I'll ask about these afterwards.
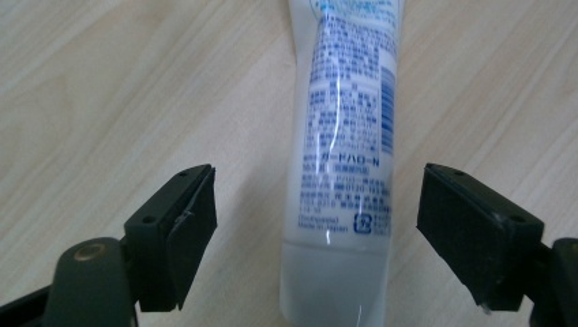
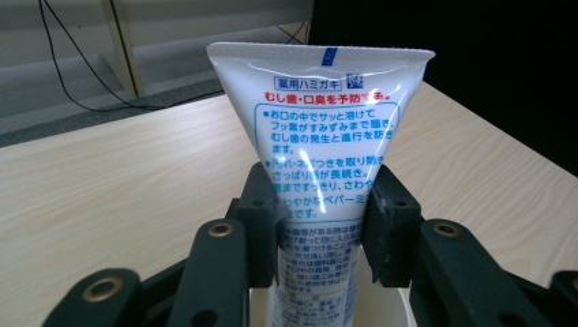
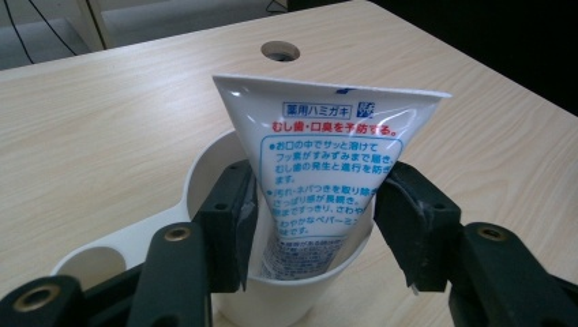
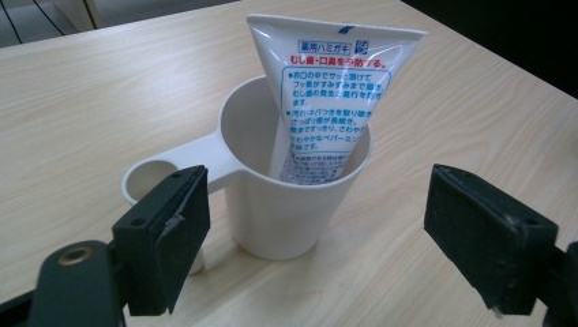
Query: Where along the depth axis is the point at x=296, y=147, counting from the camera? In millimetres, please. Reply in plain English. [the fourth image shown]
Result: Around 116 mm.
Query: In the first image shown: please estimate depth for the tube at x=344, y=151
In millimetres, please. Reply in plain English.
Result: The camera is 96 mm from the tube at x=344, y=151.
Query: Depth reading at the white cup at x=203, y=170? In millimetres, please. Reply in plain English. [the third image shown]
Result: Close to 103 mm.
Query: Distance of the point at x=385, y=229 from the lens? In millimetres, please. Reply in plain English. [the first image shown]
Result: Roughly 98 mm.
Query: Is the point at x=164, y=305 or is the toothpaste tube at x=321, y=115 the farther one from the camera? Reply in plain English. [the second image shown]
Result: Probably the toothpaste tube at x=321, y=115.
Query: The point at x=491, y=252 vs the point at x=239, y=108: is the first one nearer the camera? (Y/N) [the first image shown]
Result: Y
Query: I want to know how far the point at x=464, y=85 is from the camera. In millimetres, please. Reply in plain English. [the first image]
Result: The camera is 141 mm from the point at x=464, y=85.
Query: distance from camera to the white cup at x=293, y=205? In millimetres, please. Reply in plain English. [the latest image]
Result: 132 mm or so.
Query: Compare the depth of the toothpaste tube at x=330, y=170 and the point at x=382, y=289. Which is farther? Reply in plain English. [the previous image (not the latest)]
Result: the point at x=382, y=289
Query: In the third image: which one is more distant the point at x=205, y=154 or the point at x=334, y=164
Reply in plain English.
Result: The point at x=205, y=154 is deeper.
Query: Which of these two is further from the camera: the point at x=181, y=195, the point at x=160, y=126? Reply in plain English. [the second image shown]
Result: That would be the point at x=160, y=126.
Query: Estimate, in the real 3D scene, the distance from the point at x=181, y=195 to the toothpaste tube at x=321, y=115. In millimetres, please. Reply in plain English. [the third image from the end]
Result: 226 mm
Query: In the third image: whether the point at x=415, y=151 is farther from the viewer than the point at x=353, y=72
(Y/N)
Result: N
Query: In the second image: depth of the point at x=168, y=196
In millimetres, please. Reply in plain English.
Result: 273 mm from the camera.
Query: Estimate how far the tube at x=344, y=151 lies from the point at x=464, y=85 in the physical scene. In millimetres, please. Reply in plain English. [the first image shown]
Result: It's about 86 mm.
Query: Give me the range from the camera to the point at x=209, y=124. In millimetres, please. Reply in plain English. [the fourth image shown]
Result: The depth is 264 mm.
